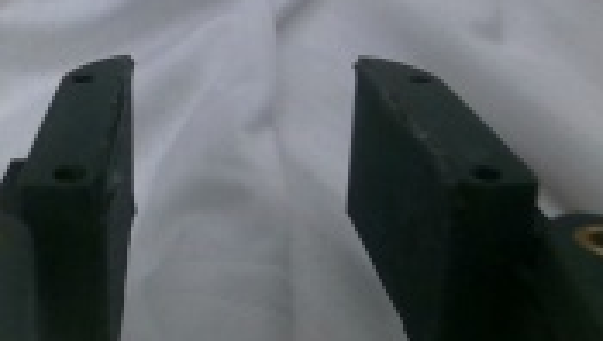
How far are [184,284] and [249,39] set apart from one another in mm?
47

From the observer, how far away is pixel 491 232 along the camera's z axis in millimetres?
77

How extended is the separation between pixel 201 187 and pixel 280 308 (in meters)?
0.023

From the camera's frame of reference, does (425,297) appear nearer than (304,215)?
Yes

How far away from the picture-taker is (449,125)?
0.280 feet

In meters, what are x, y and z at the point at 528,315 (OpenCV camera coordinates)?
(0.021, 0.013, 0.079)

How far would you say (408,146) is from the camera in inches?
3.37

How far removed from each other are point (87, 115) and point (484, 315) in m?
0.047

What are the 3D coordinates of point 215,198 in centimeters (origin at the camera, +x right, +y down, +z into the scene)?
(-1.4, 0.4, 12.4)

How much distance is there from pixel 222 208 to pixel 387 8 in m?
0.052

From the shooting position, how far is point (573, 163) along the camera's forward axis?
13.4cm

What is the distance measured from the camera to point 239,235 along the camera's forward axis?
0.122m

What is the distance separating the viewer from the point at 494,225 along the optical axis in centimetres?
7.7

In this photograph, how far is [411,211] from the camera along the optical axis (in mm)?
85

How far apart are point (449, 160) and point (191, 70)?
2.67 inches

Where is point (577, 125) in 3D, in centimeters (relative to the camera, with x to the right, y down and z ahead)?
(4.6, -0.8, 13.5)

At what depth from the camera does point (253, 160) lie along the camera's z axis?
0.419ft

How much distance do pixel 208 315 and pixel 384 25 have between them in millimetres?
63

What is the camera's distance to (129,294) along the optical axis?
0.118 m

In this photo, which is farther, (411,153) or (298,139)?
(298,139)

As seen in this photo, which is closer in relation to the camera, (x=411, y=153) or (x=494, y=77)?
(x=411, y=153)
